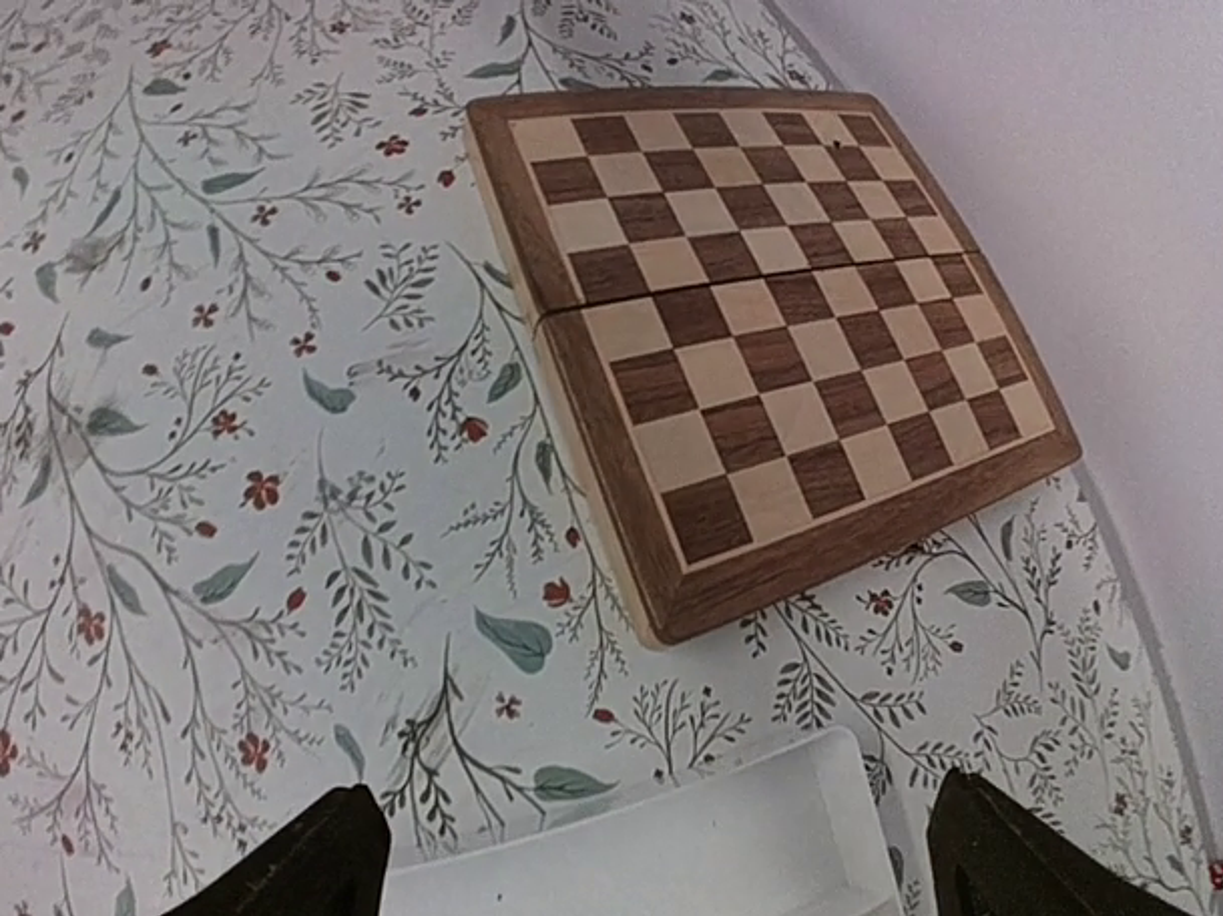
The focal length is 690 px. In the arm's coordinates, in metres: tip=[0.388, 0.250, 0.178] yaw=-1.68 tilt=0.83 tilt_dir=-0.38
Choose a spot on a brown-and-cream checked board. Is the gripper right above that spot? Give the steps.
Brown-and-cream checked board: pixel (792, 362)
Going straight down, the gripper lands at: (531, 763)
Offset right in the image ~ 0.111 m
Offset up in the image ~ 0.172 m
Image right, in the arm's axes = (cos(yaw), sin(yaw)) = (cos(-1.68), sin(-1.68)) = (-0.109, -0.994)
Image up, in the arm's axes = (-sin(yaw), cos(yaw)) = (0.994, -0.109)
Move = offset right * image right + offset up * image up = 0.111 * (-0.109, -0.994) + 0.172 * (0.994, -0.109) = (0.159, -0.129) m
Goal = tip + move = (0.388, 0.250) + (0.159, -0.129) = (0.547, 0.121) m
Length of the move = sqrt(0.159**2 + (-0.129)**2) = 0.205 m
Lined up (within 0.02 m)? 0.205 >= 0.02, so no
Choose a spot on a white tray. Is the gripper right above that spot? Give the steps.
White tray: pixel (752, 864)
Going straight down, the gripper lands at: (531, 763)
Offset right in the image ~ 0.090 m
Offset up in the image ~ -0.048 m
Image right, in the arm's axes = (cos(yaw), sin(yaw)) = (cos(-1.68), sin(-1.68)) = (-0.109, -0.994)
Image up, in the arm's axes = (-sin(yaw), cos(yaw)) = (0.994, -0.109)
Move = offset right * image right + offset up * image up = 0.090 * (-0.109, -0.994) + (-0.048) * (0.994, -0.109) = (-0.058, -0.084) m
Goal = tip + move = (0.388, 0.250) + (-0.058, -0.084) = (0.330, 0.166) m
Length of the move = sqrt((-0.058)**2 + (-0.084)**2) = 0.102 m
Lined up (within 0.02 m)? 0.102 >= 0.02, so no
